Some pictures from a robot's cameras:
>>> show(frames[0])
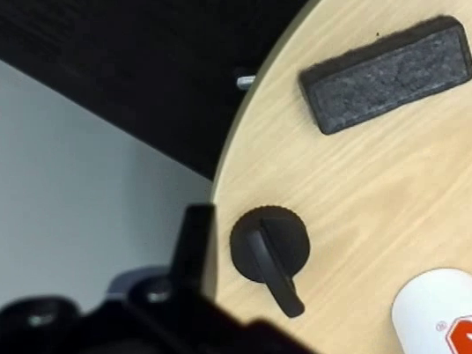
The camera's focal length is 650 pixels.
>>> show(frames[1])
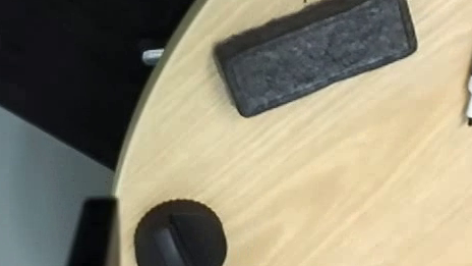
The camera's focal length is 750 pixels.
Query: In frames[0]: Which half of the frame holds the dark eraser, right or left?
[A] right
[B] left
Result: A
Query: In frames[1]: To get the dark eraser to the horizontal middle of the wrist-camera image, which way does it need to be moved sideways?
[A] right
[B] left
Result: B
